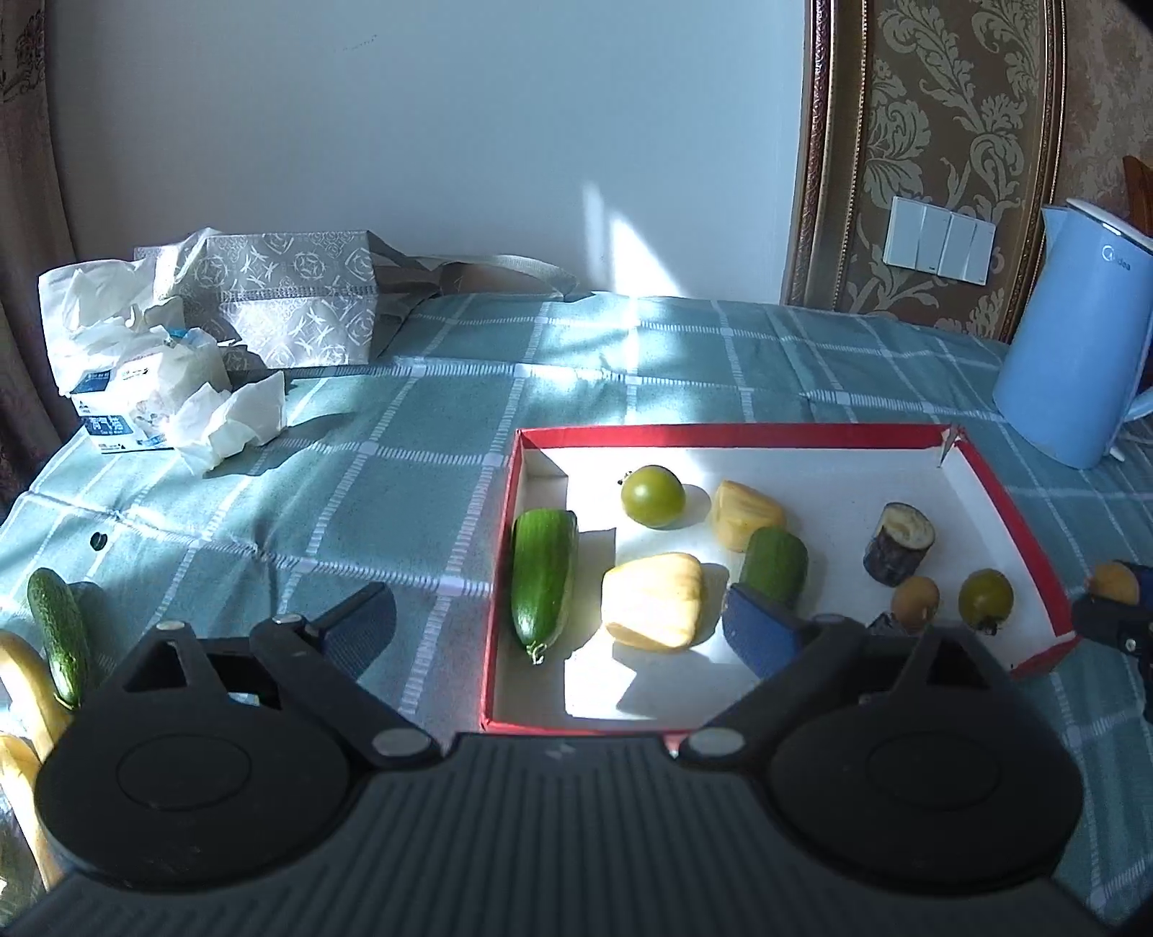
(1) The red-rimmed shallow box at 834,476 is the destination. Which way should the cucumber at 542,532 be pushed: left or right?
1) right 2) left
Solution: 1)
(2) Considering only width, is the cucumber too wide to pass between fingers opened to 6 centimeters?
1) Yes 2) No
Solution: 2)
